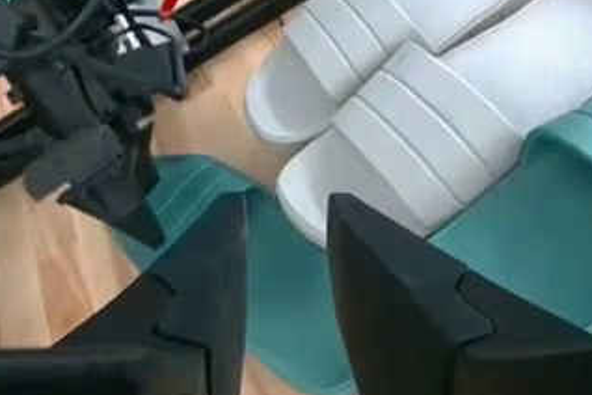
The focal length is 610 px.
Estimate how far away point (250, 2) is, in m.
0.609
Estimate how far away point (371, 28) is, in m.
0.408
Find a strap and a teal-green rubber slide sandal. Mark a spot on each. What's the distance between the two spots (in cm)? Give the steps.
Strap: pixel (438, 142), depth ≈ 34.2 cm
Teal-green rubber slide sandal: pixel (293, 338), depth ≈ 39.2 cm
Difference in the image plane ≈ 15.1 cm
Depth difference = 39.2 - 34.2 = 5.0 cm
Straight-line distance = sqrt(difference in the image plane^2 + depth difference^2) = sqrt(15.1^2 + 5.0^2) = 15.9 cm
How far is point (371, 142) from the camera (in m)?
0.364
